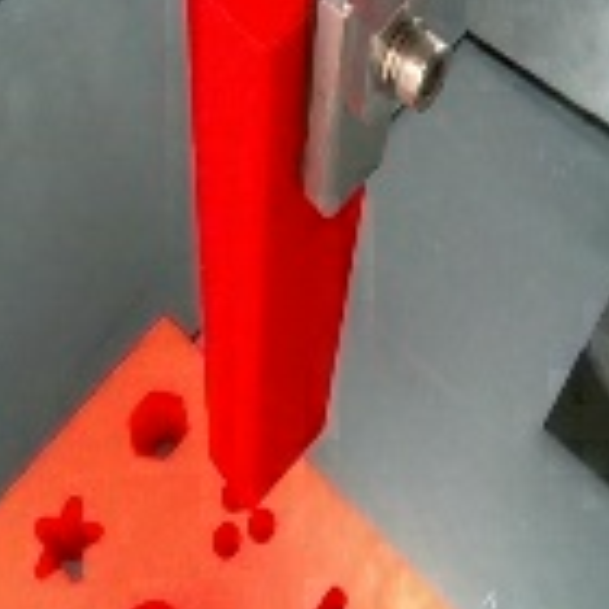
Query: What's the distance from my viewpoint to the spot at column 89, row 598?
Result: 35.7 centimeters
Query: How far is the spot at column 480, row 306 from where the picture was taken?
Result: 51.3 centimeters
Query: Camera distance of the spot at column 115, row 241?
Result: 44.4 centimeters
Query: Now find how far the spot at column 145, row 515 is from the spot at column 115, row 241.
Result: 14.1 centimeters
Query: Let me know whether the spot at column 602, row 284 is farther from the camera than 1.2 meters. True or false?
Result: False
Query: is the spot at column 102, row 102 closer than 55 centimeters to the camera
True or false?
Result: True
